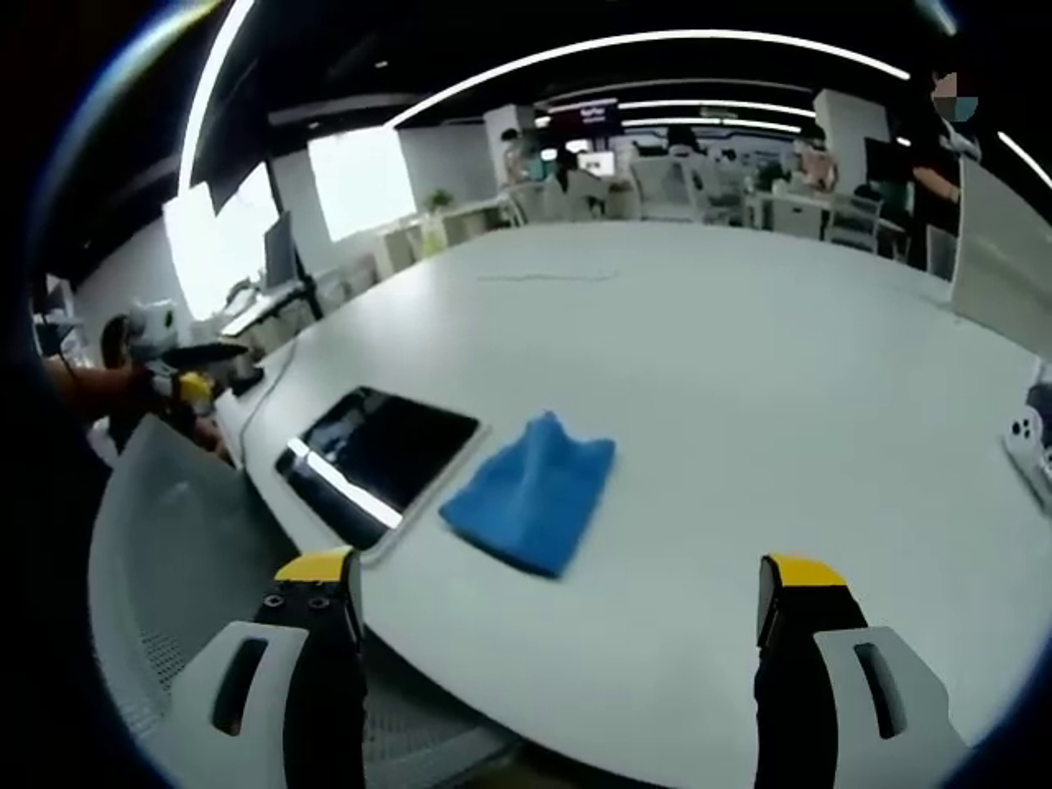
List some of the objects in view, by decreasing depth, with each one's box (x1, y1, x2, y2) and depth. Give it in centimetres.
- green potted plant: [424, 189, 454, 214], 375.7 cm
- computer monitor: [577, 151, 616, 178], 248.4 cm
- white office chair: [541, 171, 608, 222], 213.4 cm
- white office chair: [503, 182, 546, 227], 213.2 cm
- green potted plant: [754, 163, 789, 192], 199.6 cm
- white office chair: [769, 197, 824, 240], 183.4 cm
- white office chair: [702, 163, 746, 227], 180.7 cm
- white office chair: [630, 156, 708, 222], 166.8 cm
- computer monitor: [265, 212, 298, 289], 79.7 cm
- black tablet: [276, 388, 480, 549], 28.8 cm
- blue cloth: [439, 413, 615, 577], 21.5 cm

